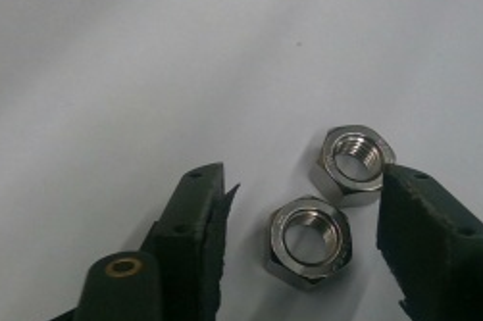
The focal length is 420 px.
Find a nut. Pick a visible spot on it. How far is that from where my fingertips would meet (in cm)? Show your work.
Where the fingertips would meet: at (303, 198), depth: about 11.4 cm
Nut: at (308, 212), depth: about 11.0 cm
Ahead = object depth - fingertip depth = 11.0 - 11.4 = -0.4 cm
Right of the fingertips: about 0.1 cm
Down from the fingertips: about 0.3 cm
Distance = sqrt(ahead^2 + right^2 + down^2) = sqrt((-0.4)^2 + 0.1^2 + 0.3^2) = 0.5 cm
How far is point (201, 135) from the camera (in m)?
0.129
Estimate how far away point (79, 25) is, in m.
0.141
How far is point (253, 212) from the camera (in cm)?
12.1
